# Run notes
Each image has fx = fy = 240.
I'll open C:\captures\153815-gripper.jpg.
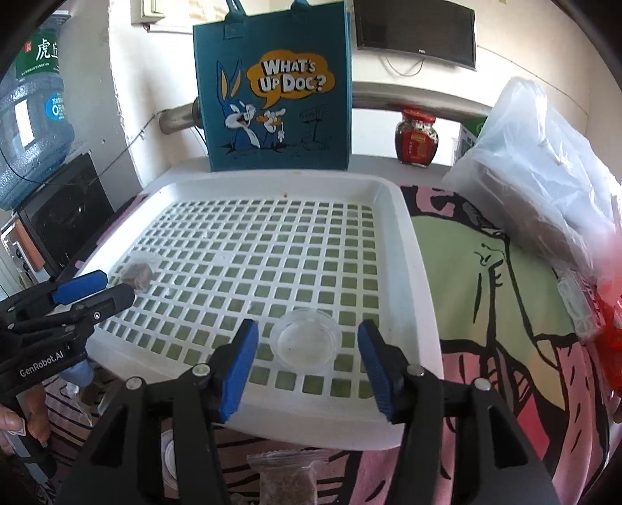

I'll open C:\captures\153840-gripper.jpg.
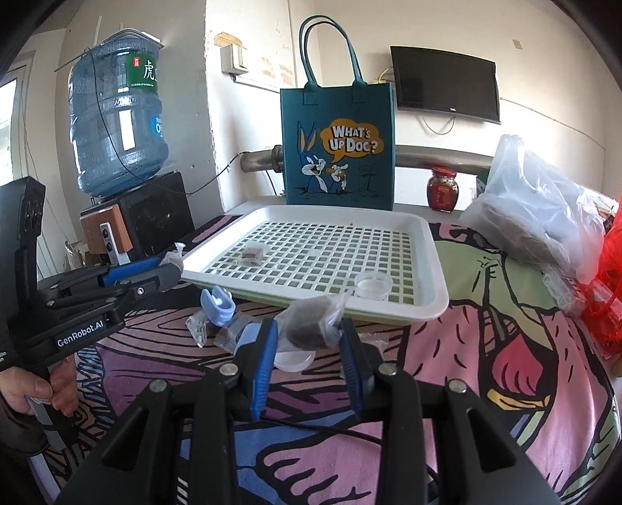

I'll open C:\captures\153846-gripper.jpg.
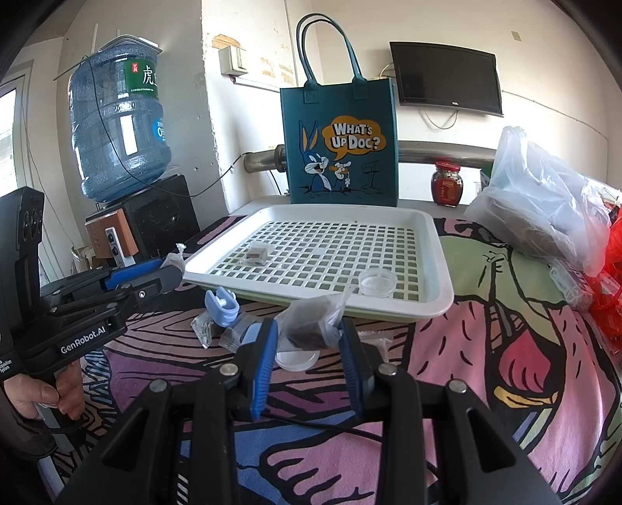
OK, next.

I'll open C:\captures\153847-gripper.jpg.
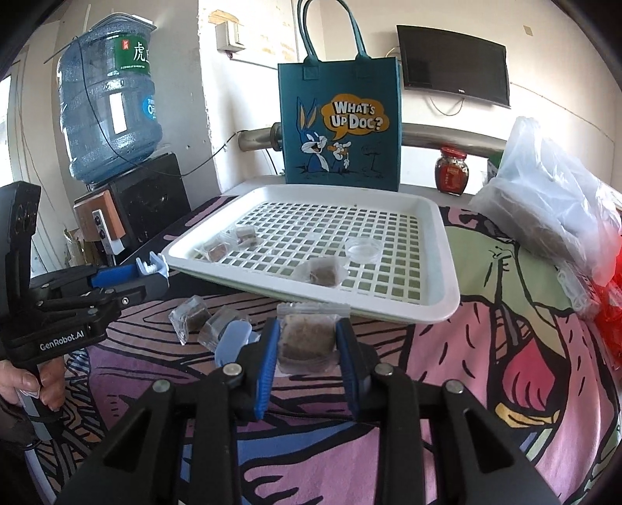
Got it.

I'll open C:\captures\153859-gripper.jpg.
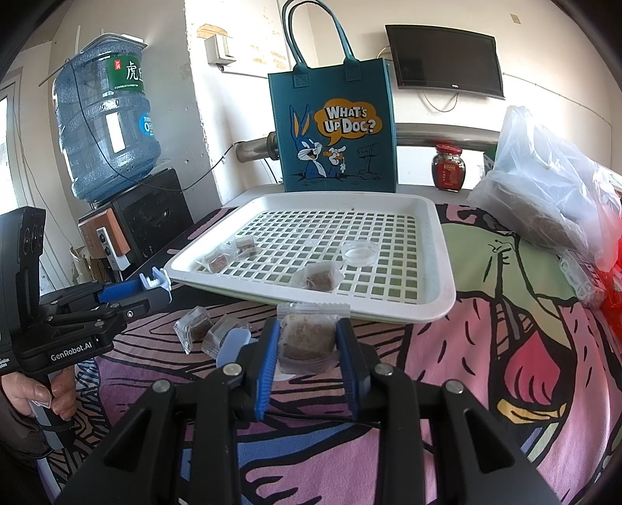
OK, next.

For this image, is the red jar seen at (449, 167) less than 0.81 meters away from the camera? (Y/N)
Y
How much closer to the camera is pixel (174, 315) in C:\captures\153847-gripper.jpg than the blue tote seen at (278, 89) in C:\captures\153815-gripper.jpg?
0.120 meters
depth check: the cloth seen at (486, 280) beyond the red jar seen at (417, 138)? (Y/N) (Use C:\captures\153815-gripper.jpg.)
N
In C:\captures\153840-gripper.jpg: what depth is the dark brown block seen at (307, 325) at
~0.121 meters
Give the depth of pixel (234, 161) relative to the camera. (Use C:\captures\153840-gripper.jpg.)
~0.616 meters
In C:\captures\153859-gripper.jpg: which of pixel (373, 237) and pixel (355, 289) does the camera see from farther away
Pixel (373, 237)
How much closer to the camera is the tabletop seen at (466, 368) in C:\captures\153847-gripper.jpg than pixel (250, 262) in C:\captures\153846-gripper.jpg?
0.173 meters
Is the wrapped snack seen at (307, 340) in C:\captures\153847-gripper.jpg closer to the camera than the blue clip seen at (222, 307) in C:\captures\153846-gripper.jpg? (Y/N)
Y
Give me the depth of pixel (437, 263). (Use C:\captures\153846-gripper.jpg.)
~0.226 meters
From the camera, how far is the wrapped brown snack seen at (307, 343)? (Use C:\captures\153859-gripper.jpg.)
~0.114 meters
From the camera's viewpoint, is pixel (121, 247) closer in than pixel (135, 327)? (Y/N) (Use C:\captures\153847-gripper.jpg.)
N
